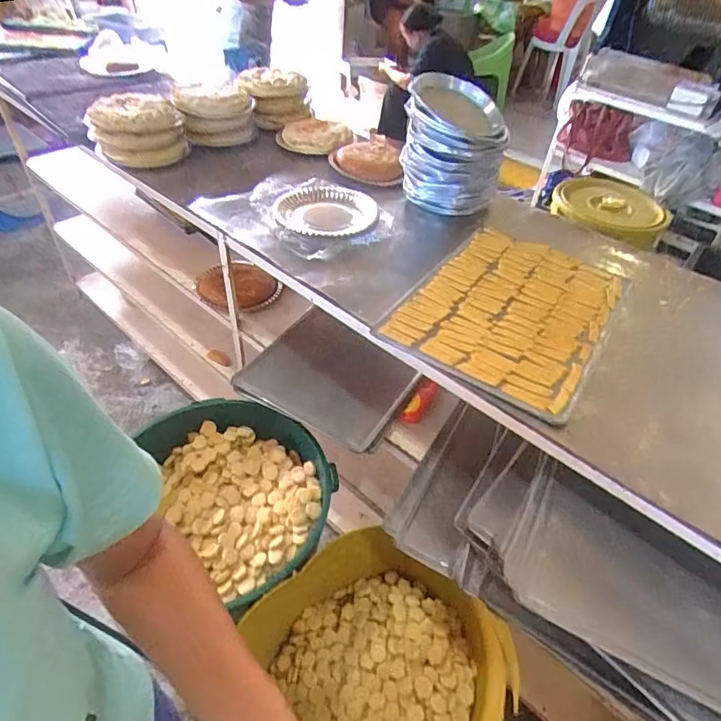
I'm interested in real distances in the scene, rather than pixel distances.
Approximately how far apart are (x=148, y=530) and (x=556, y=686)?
1.083m

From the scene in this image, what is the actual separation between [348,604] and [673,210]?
1.873 meters

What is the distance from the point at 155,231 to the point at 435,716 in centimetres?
139.0

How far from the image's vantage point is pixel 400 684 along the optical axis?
87.7 centimetres

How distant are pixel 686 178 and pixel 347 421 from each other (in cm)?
175.7

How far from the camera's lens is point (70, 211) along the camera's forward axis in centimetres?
180.2

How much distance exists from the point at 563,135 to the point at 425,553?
6.664 ft

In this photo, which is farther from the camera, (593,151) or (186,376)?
(593,151)

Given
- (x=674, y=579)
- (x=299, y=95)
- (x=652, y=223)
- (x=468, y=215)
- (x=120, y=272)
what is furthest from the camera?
(x=652, y=223)

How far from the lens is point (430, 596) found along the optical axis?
37.54 inches

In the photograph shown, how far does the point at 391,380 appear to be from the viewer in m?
1.042

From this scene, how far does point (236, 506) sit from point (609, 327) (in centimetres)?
78.9

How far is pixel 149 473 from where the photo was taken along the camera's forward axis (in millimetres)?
309

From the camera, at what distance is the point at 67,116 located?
135.0cm

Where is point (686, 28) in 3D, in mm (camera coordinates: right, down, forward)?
(1399, -1427, 2076)

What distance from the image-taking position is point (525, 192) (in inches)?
101.55

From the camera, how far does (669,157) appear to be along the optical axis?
1.885m

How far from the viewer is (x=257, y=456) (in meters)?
1.089

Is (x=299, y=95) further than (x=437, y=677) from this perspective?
Yes

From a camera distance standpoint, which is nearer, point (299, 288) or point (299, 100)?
point (299, 288)

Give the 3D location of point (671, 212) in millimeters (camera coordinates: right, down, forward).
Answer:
(1213, -580, 1889)

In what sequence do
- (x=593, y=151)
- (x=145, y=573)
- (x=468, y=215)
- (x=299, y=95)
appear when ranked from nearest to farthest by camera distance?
(x=145, y=573), (x=468, y=215), (x=299, y=95), (x=593, y=151)

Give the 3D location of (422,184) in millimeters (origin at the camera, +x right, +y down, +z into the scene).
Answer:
(137, -391, 1072)
